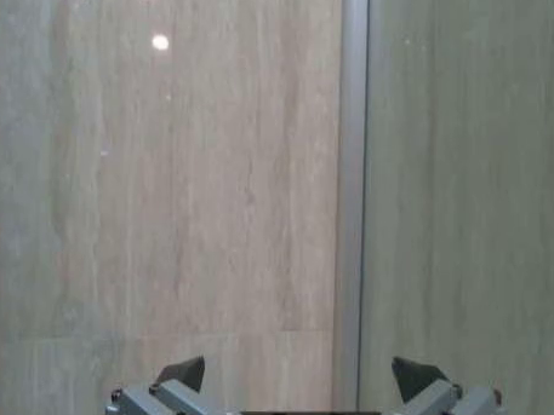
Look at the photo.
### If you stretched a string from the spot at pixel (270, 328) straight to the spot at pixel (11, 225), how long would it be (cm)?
Around 37.6 cm

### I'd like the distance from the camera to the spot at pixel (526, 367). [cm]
Around 31.7 cm

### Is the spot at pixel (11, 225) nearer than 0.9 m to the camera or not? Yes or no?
Yes

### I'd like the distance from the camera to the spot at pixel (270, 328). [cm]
Around 60.7 cm

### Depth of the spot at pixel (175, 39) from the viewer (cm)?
Around 58.2 cm

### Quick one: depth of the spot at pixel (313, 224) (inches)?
Around 24.6 in

